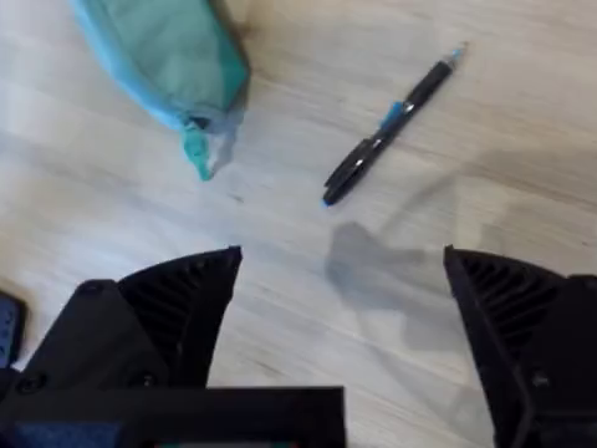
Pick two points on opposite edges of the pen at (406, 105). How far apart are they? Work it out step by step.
True span ≈ 13.9 cm
Edge pixels: (323, 203), (454, 50)
Apparent span = sqrt((454 - 323)^2 + (203 - 50)^2) = 201 px
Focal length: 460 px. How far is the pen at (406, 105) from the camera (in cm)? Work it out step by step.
Depth = focal length * true span / apparent span = 460 * 13.9 / 201 = 31.8 cm
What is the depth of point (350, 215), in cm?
33.9
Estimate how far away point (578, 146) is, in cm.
29.5
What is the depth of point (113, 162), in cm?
38.9
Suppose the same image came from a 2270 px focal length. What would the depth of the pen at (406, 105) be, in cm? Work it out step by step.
Depth = focal length * true span / apparent span = 2270 * 13.9 / 201 = 157.0 cm
